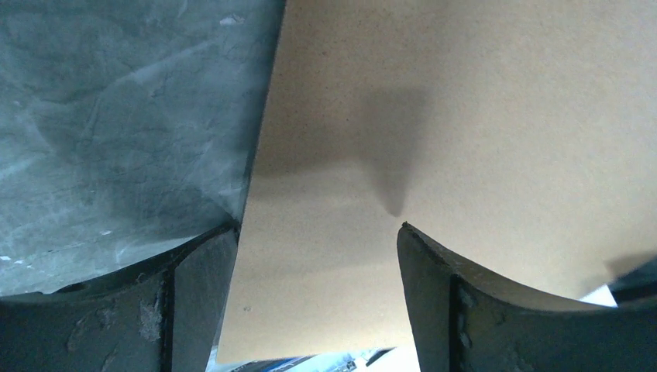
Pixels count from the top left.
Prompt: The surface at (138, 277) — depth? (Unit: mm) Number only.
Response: 81

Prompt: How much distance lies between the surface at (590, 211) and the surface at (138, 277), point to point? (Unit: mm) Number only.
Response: 245

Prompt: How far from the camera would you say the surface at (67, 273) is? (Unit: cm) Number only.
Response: 11.9

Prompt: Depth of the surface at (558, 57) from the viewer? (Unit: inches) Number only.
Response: 5.0

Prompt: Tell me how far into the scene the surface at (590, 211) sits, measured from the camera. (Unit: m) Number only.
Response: 0.207

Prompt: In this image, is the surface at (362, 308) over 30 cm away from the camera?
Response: no

